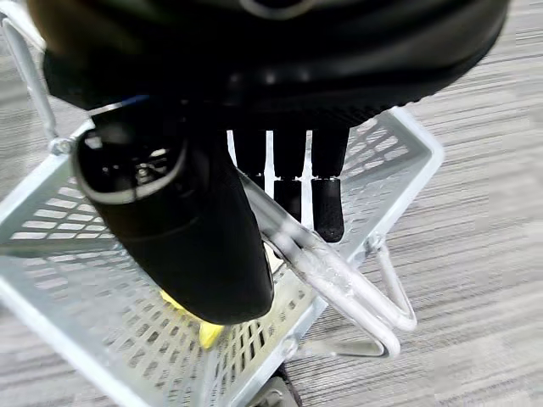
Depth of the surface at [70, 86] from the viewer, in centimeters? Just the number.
5
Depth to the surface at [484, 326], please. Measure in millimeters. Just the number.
545
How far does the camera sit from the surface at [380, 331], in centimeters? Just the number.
13
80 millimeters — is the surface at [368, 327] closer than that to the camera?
No
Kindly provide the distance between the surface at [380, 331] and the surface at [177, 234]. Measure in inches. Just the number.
5
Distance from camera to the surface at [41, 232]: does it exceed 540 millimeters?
No
